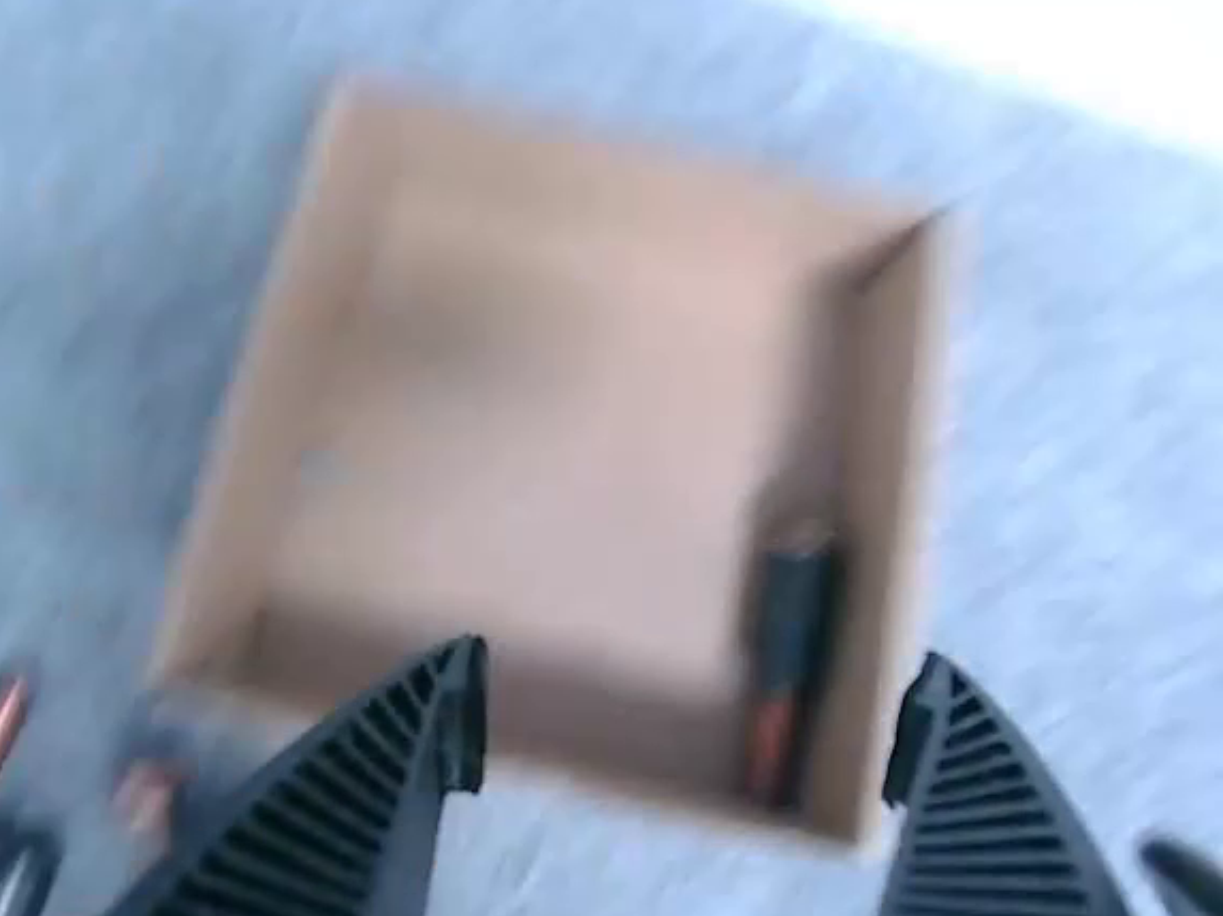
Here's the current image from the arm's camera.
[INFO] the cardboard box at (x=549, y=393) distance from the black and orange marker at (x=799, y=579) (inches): 3.2
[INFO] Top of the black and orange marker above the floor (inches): 0.8
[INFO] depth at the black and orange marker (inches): 9.2
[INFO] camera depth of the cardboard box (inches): 10.2
